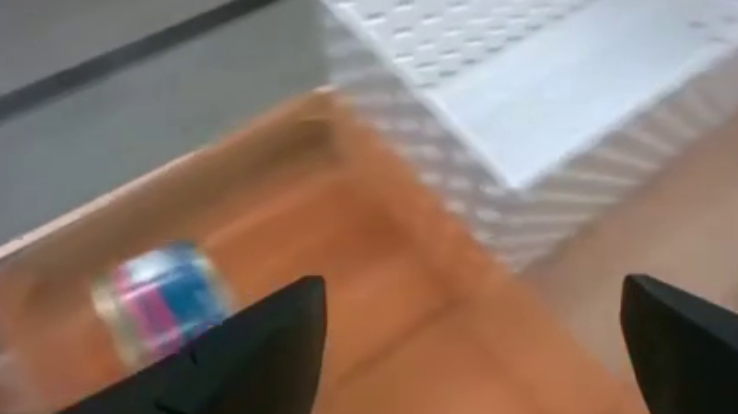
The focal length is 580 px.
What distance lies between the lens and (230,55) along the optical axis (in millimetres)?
1631

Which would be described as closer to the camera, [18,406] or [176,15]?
[18,406]

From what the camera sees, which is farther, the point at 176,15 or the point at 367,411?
the point at 176,15

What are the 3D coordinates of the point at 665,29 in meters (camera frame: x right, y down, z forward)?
(0.226, -0.136, 0.414)

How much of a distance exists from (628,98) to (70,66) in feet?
5.290

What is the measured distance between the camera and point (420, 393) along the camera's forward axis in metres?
0.297

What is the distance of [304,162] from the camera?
361mm

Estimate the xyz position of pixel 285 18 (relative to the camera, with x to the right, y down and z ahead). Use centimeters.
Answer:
(-24.1, -55.2, 170.3)

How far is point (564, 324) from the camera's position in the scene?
0.313 metres

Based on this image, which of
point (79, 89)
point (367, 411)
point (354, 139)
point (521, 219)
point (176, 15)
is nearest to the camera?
point (521, 219)

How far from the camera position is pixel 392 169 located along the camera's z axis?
0.301 metres

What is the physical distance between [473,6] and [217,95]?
1301mm

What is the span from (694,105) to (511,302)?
147 mm

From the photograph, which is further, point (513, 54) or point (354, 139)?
point (513, 54)

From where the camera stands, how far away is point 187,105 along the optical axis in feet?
5.063

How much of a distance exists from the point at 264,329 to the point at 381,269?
0.832 ft

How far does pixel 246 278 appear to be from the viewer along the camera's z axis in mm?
334

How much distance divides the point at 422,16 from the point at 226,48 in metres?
1.422

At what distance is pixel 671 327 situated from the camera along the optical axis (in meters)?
0.086

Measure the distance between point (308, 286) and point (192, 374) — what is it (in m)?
0.033

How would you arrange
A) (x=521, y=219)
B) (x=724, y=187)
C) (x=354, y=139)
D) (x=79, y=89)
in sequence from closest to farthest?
(x=521, y=219) < (x=354, y=139) < (x=724, y=187) < (x=79, y=89)

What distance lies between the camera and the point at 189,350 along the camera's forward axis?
0.076m

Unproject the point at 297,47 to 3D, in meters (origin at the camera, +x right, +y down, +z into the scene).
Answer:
(-0.197, -0.452, 1.642)
